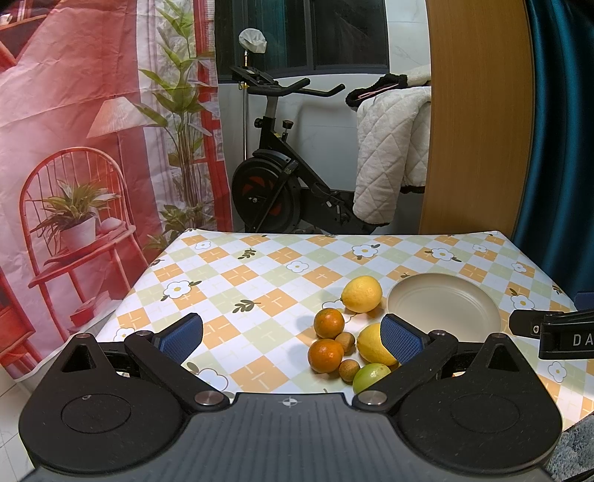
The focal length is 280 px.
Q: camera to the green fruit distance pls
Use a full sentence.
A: The camera sees the green fruit at a depth of 10.6 inches.
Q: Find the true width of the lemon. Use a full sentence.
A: The span of the lemon from edge to edge is 2.5 inches.
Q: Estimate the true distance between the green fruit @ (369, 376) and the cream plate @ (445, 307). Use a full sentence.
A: Measured point to point, the green fruit and the cream plate are 8.5 inches apart.
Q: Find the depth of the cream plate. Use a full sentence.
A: The camera sees the cream plate at a depth of 15.7 inches.
